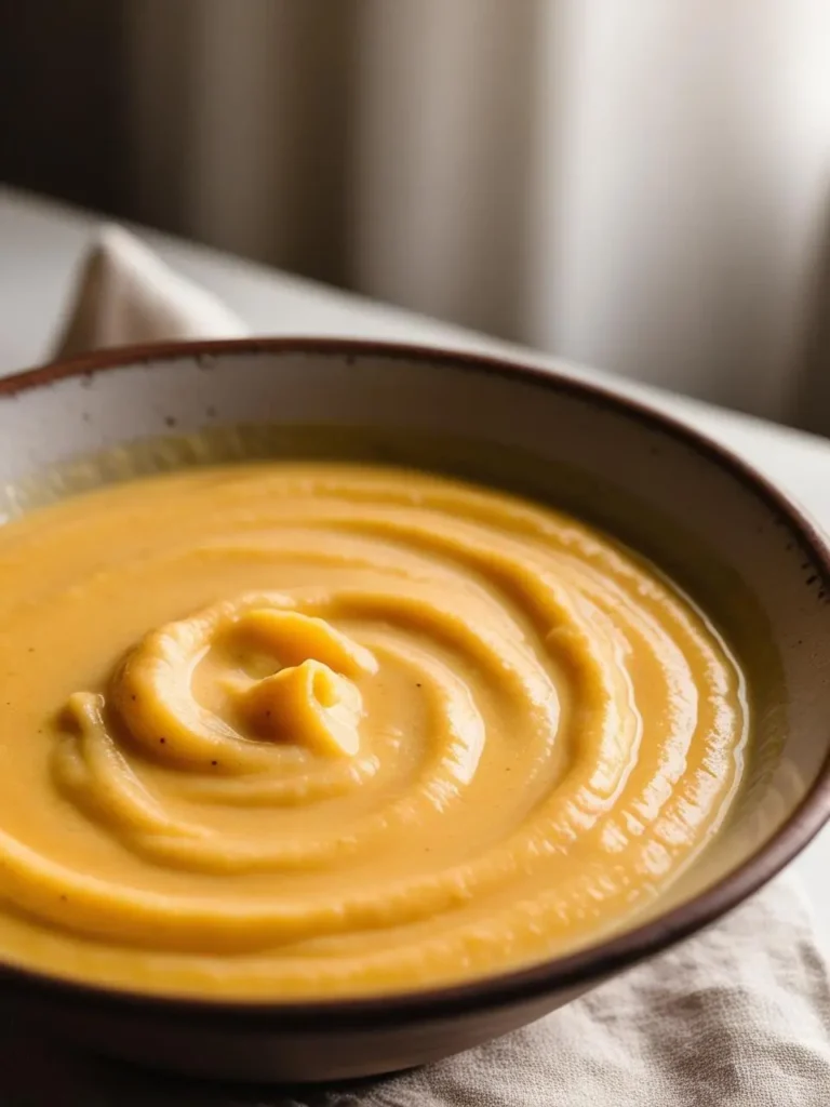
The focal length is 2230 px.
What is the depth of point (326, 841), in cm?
52.0
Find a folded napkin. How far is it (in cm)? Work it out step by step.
Position in the image: (137, 301)
Opposite edges: (76, 291), (241, 322)
Apparent span = sqrt((241 - 76)^2 + (322 - 291)^2) = 168 px
True span ≈ 5.5 cm
Depth = focal length * true span / apparent span = 2230 * 5.5 / 168 = 73.0 cm
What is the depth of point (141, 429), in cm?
65.3
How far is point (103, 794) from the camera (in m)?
0.532
